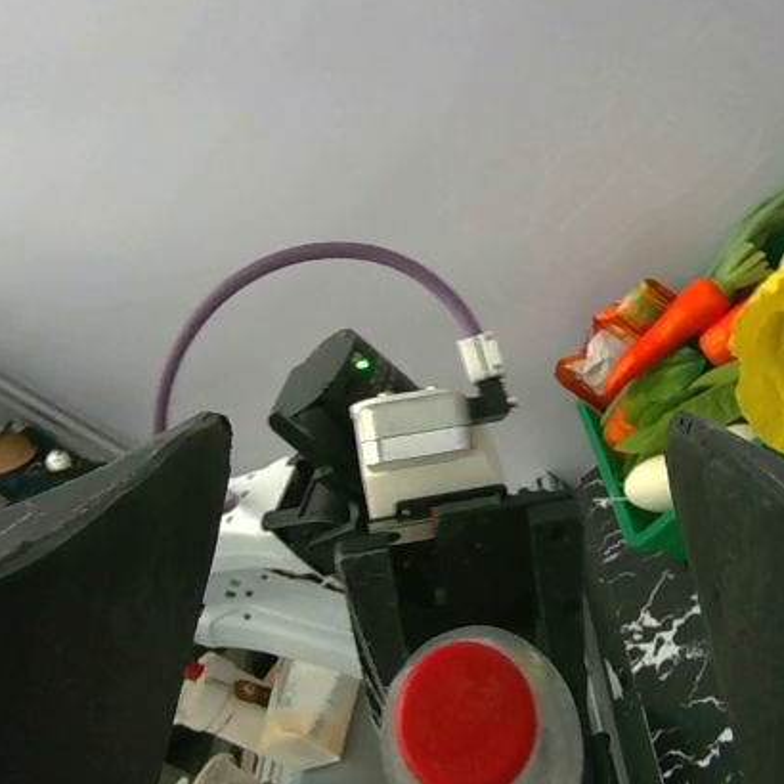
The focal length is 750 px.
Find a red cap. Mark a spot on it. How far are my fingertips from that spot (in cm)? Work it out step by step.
Where the fingertips would meet: pixel (451, 432), depth ≈ 14.9 cm
Red cap: pixel (463, 710), depth ≈ 15.9 cm
Ahead = object depth − fingertip depth = 15.9 − 14.9 = 1.0 cm
Right of the fingertips ≈ 0.2 cm
Down from the fingertips ≈ 6.1 cm
Straight-line distance = √(ahead² + right² + down²) = √(1.0² + 0.2² + 6.1²) = 6.2 cm
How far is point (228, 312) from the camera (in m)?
0.807
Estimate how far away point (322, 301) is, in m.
0.802
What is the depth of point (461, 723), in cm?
15.8
